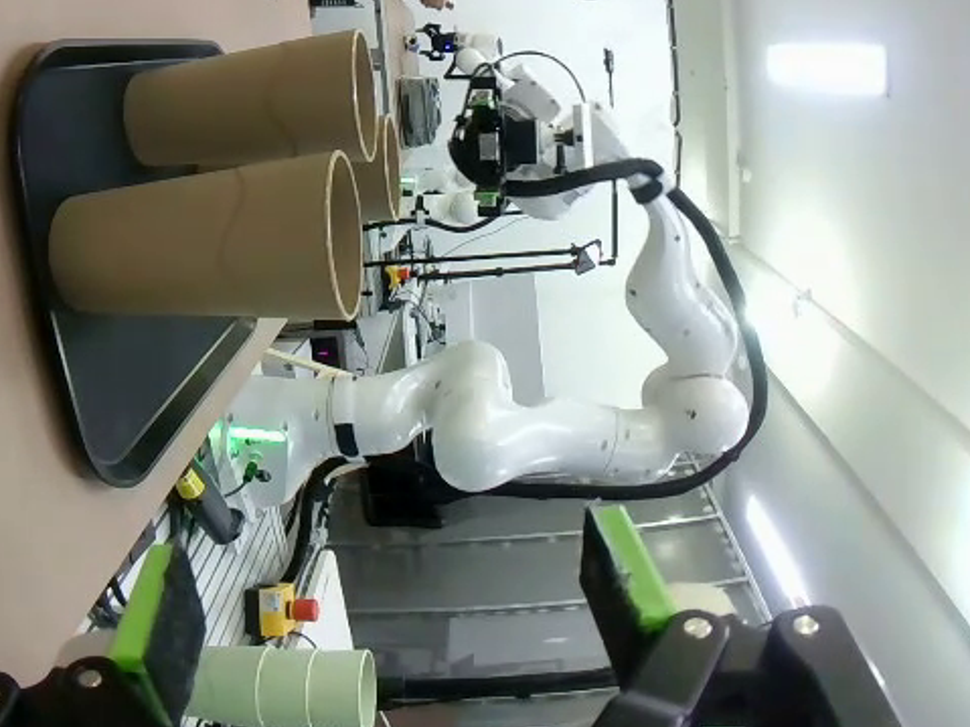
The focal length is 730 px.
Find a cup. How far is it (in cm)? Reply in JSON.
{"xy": [258, 239], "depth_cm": 33.5}
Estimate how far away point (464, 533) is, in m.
3.516
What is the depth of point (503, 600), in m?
3.055
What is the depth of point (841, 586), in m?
2.456
